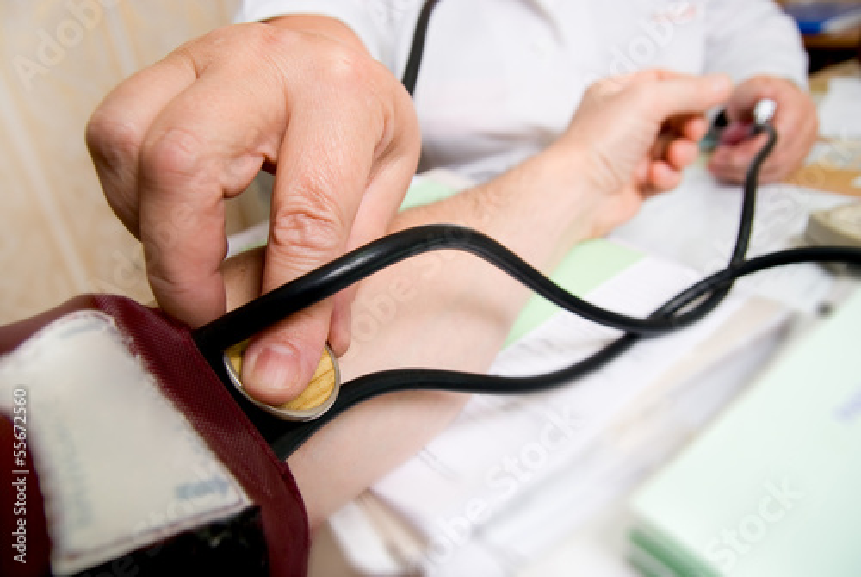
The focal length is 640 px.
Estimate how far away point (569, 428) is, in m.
0.32
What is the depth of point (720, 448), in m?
0.29
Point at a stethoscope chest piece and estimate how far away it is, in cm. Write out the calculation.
Pixel: (307, 397)
Endpoints: (224, 367), (336, 397)
Span in pixels = √((336 − 224)² + (397 − 367)²) = 116 px
True span ≈ 4.3 cm
Depth = focal length × true span ÷ span in pixels = 640 × 4.3 ÷ 116 = 23.7 cm
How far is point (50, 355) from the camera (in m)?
0.20
